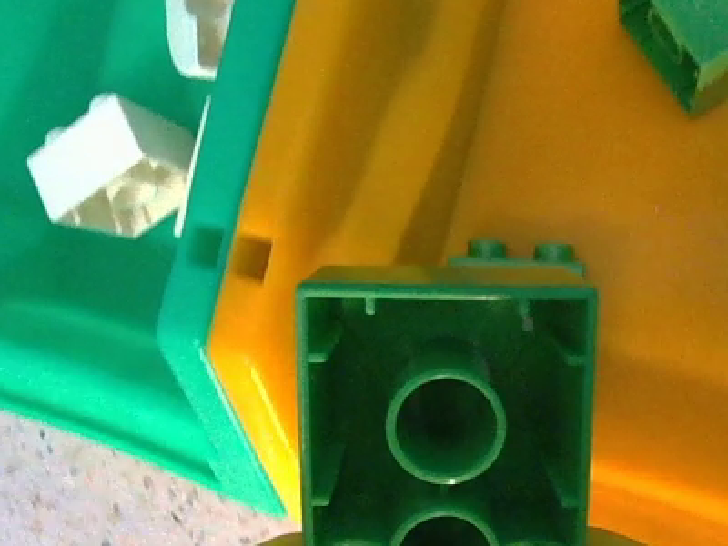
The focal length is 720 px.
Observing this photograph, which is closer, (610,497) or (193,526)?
(610,497)

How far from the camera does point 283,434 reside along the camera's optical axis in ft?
0.42

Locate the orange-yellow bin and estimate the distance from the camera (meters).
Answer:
[725, 321], 0.154 meters

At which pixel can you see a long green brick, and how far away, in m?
(446, 485), 0.080 m

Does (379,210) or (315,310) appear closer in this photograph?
(315,310)

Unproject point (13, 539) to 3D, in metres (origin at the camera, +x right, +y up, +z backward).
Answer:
(-0.109, -0.084, -0.230)

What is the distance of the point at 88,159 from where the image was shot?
0.618 feet

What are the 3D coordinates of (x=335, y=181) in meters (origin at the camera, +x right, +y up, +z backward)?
(-0.005, 0.016, -0.124)

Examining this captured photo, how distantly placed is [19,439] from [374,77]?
0.17m

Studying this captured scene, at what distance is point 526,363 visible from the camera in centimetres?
8.5

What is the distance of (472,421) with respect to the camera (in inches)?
3.26

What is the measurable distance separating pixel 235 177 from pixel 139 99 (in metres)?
0.12

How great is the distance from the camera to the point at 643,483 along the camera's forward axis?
156 millimetres

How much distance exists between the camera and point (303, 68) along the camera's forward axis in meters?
0.12

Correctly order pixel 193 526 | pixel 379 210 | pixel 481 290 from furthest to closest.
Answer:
pixel 193 526, pixel 379 210, pixel 481 290

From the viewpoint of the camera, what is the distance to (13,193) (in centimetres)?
21.2

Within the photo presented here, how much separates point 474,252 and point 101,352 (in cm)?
9.7

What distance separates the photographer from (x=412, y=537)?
82mm

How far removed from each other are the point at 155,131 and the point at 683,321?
0.465ft
